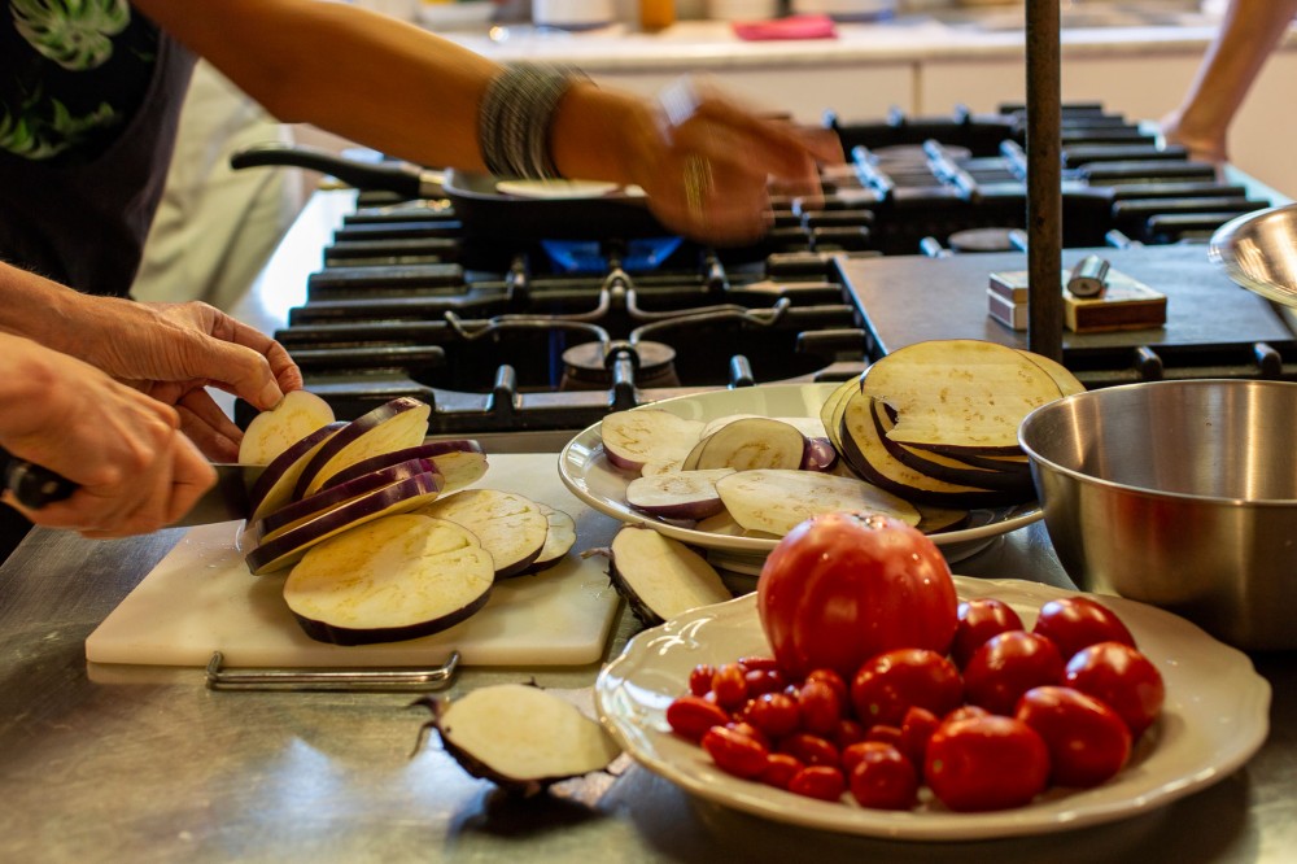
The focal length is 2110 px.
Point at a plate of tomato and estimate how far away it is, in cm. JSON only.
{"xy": [1145, 784], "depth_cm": 90.2}
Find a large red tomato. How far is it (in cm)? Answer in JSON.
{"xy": [855, 593], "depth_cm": 98.3}
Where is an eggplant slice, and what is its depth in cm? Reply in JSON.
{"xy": [520, 736], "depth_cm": 98.3}
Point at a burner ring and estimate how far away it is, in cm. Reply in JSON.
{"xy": [598, 360], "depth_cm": 158.6}
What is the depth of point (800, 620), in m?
0.983
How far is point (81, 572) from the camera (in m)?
1.261
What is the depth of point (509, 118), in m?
1.436
